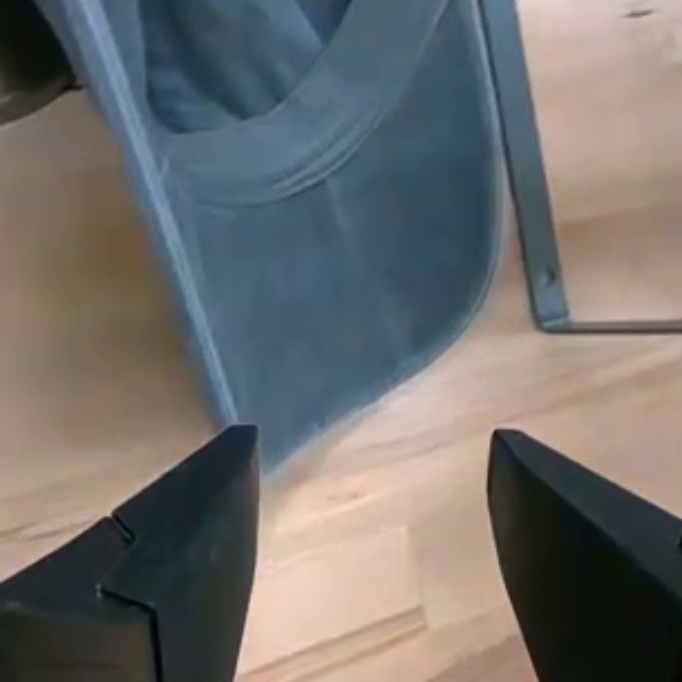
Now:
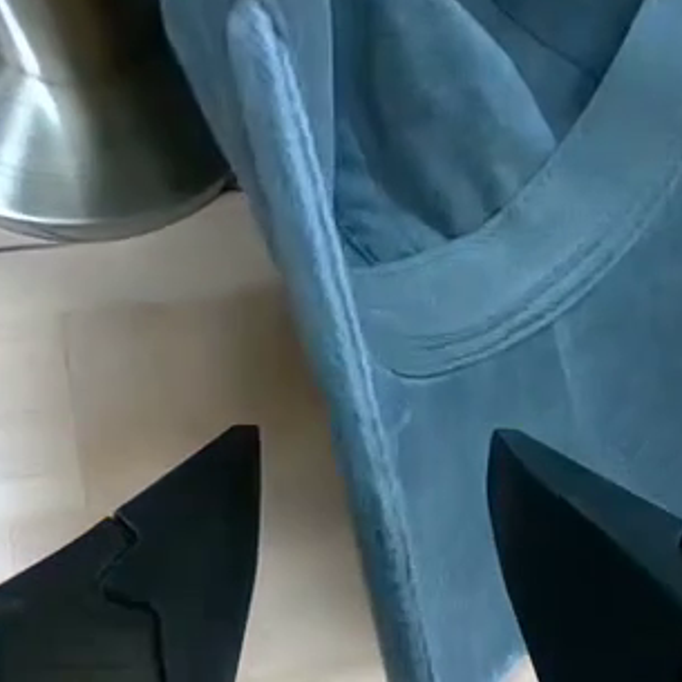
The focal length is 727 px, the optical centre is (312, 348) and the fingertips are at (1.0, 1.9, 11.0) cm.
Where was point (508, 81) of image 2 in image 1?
out of view
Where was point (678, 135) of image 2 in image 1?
[411, 37]
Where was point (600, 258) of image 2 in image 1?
[359, 130]
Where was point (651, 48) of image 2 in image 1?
out of view
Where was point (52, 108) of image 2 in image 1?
out of view
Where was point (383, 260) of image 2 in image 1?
[189, 131]
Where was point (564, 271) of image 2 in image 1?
[333, 140]
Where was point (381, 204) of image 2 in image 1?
[188, 92]
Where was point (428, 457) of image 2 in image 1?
[228, 276]
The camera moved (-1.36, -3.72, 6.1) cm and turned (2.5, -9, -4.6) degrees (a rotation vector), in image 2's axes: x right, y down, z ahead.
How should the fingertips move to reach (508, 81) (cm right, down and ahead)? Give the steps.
Match in image 1: out of view, so can't triangulate
Depth ≈ 17.6 cm
Right of the camera = (x - centre x) × depth / focal length = (508 - 312) × 17.6 / 727 = 4.7 cm
Down from the camera = (y - centre y) × depth / focal length = (81 - 348) × 17.6 / 727 = -6.5 cm
Offset = (right, down, depth) - fingertips = (4.7, -6.5, 17.6) - (1.0, 1.9, 11.0) = (3.7, -8.4, 6.6) cm
Would closing now pinch that exact spot? no
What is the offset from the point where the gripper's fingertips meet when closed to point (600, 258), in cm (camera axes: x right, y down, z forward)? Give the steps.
Match in image 1: (359, 130)
Lens distortion: small
Corrected for the turn = (359, 130) rotated by (-2.5, 9, 4.6) degrees = (491, 168)
Disparity in x = 491 - 600 = -109 px
Pixels from centre = 491 - 312 = 179 px
Depth = (focal length × move right - pixels from centre × move ahead) / disparity = (727 × (-1.36) - 179 × 6.1) / (-109) = (-988.72 - 1091.9) / (-109) = -2080.62 / (-109) = 19.1 cm
Right of the camera = (x - centre x) × depth / focal length = (600 - 312) × 19.1 / 727 = 7.6 cm
Down from the camera = (y - centre y) × depth / focal length = (258 - 348) × 19.1 / 727 = -2.4 cm
Offset = (right, down, depth) - fingertips = (7.6, -2.4, 19.1) - (1.0, 1.9, 11.0) = (6.6, -4.3, 8.1) cm
Would closing now pinch that exact spot? no
